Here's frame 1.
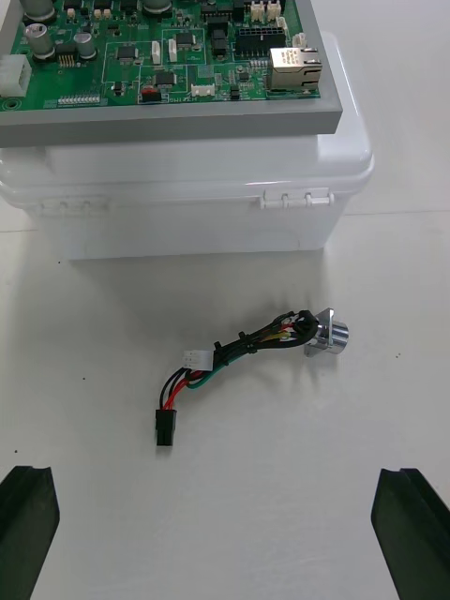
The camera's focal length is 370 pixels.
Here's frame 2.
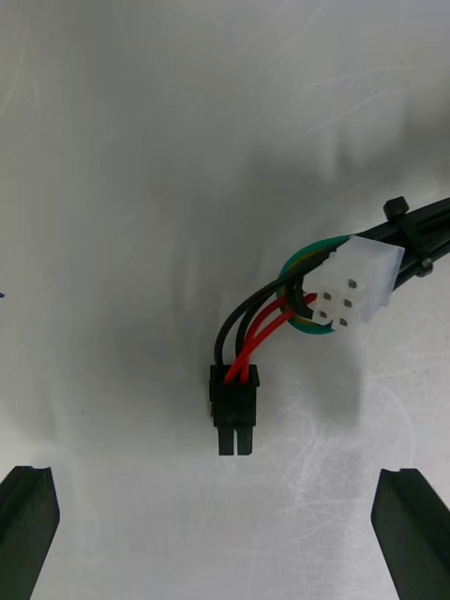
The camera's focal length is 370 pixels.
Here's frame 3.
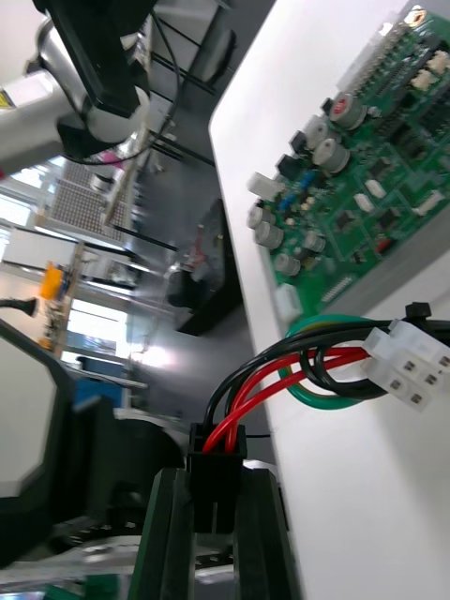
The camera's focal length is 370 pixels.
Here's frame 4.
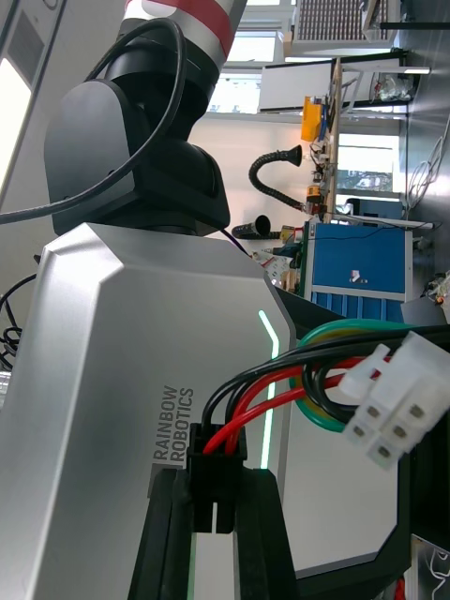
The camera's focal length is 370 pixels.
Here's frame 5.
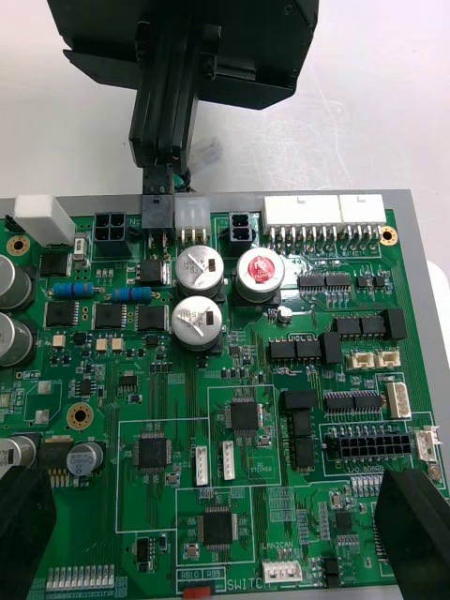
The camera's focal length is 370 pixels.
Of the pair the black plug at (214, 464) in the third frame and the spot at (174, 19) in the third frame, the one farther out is the spot at (174, 19) in the third frame.
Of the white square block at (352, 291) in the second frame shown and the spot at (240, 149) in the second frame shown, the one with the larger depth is the spot at (240, 149) in the second frame shown.
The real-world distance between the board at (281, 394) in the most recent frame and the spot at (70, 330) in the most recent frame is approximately 84 mm.
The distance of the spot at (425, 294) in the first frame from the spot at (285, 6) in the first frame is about 243 mm.
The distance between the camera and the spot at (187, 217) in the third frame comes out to 2923 mm.
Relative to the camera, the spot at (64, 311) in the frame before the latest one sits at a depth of 210 mm.
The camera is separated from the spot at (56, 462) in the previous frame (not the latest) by 176 mm.
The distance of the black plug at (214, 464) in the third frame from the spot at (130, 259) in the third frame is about 3941 mm.
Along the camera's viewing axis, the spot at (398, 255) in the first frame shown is 335 mm out.
